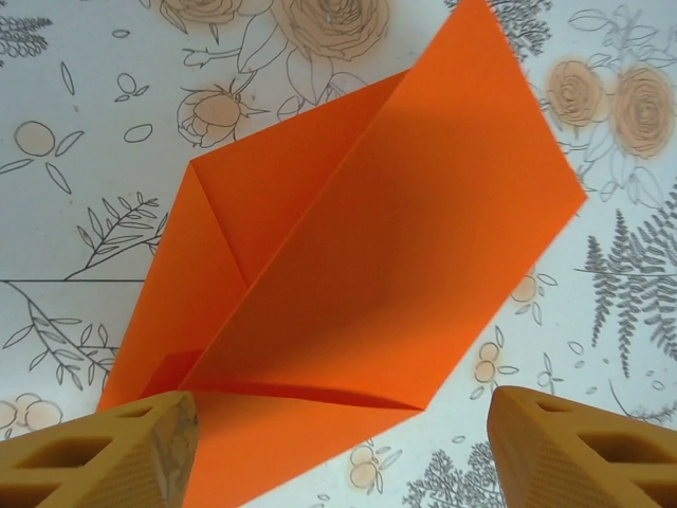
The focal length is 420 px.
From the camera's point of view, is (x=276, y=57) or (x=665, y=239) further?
(x=665, y=239)

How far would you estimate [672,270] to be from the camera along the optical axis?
198 millimetres

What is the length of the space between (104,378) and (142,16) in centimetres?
10.5

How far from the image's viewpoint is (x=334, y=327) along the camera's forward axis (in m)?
0.116

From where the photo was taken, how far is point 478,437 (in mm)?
168

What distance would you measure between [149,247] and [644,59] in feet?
0.710

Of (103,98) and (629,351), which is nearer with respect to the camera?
(103,98)

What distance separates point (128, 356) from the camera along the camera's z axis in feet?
0.401

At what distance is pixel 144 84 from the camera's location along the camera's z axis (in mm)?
119

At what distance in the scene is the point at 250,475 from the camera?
0.424ft

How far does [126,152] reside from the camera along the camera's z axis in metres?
0.119

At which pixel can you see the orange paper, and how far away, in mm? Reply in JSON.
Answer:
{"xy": [360, 265], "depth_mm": 111}

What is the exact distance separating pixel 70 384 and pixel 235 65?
106mm

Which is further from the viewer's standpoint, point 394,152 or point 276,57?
point 276,57

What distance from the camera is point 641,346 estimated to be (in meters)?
0.195

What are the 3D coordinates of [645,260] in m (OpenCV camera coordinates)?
(0.145, 0.003, 0.191)

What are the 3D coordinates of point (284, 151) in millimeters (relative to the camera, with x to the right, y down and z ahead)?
(-16, -32, 131)
